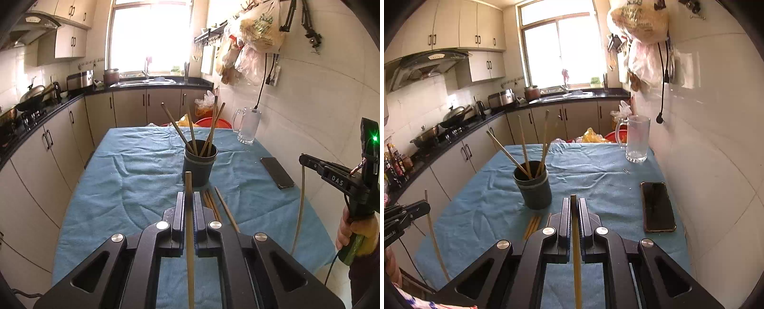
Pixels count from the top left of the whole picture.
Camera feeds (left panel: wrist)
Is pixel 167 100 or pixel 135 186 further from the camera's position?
pixel 167 100

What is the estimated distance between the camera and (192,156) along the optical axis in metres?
0.333

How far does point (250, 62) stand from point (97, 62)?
193.0 centimetres

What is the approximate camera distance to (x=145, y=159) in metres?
0.455

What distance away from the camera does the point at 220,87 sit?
125.6 centimetres

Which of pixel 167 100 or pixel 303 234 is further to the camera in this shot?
pixel 167 100

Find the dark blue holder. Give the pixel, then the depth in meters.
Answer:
(199,164), 0.335 meters

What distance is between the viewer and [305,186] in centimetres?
47.8

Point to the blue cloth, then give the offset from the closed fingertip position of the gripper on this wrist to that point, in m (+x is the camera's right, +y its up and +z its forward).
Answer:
(133, 171), offset (-0.162, -0.003, 0.276)

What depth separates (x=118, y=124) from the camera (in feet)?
4.944

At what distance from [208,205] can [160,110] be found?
4.544ft

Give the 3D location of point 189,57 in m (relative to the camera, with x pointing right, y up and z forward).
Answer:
(0.009, 1.332, 1.604)

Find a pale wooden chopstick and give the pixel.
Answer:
[189, 237]

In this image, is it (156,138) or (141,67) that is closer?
(156,138)

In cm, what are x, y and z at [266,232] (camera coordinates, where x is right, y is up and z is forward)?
(18.3, -17.4, 27.8)

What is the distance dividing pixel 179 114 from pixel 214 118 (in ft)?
4.227

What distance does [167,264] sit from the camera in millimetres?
212

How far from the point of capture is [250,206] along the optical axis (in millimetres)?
341

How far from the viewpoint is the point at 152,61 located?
1453mm

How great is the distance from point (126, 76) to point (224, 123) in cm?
157.7
